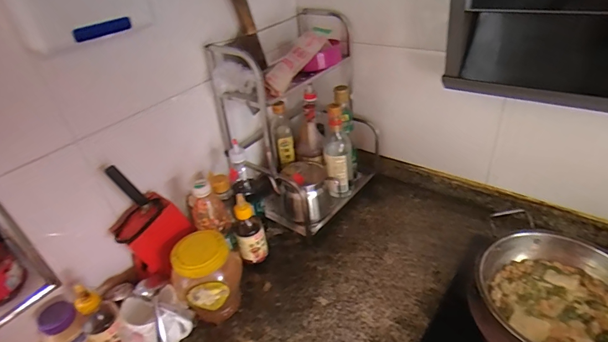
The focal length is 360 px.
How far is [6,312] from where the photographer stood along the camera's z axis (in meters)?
0.607

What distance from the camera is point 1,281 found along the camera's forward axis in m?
0.589

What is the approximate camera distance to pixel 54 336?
1.909 feet

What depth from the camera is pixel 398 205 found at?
89.0 cm

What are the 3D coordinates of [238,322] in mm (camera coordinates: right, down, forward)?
(-121, 282, 676)

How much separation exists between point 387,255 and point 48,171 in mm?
653

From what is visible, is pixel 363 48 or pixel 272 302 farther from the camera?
pixel 363 48

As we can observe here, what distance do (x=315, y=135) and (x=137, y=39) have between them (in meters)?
0.435

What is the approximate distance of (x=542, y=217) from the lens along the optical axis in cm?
77.5

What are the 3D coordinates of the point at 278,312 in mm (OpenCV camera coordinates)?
(-48, 268, 688)

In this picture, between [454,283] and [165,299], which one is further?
[454,283]

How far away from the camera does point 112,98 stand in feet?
2.409

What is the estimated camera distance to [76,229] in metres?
0.777

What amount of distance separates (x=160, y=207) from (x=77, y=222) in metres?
0.236

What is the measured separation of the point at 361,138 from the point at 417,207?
225 millimetres

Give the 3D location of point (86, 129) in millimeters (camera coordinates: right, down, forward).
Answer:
(-359, -69, 600)

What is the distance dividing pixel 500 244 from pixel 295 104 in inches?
24.36

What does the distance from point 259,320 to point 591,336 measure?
0.512m

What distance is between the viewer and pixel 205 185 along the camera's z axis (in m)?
0.657

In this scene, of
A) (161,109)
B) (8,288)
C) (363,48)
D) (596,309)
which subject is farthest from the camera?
(363,48)

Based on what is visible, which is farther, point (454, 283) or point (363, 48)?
point (363, 48)

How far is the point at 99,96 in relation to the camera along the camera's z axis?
2.300 ft

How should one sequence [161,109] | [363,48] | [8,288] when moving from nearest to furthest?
[8,288] < [161,109] < [363,48]
